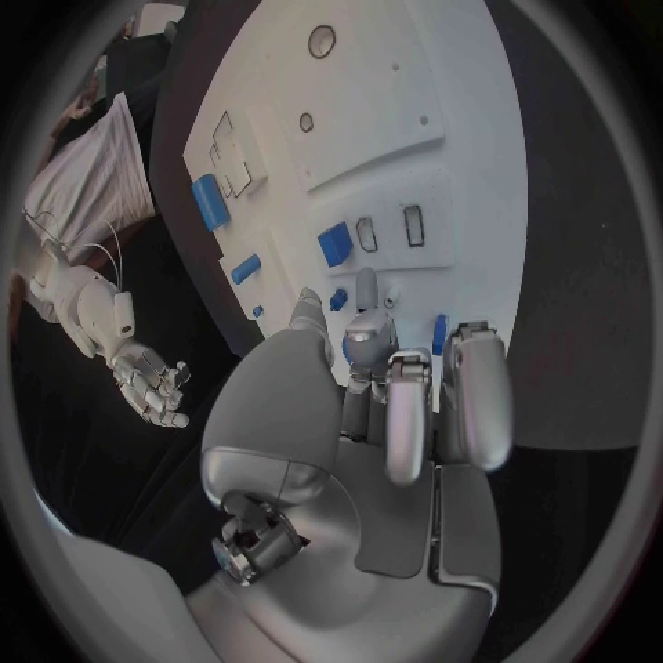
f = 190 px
Q1. Is a small blue block visible? Answer yes or no.
A1. yes

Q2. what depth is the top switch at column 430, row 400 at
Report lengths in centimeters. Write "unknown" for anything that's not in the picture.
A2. unknown

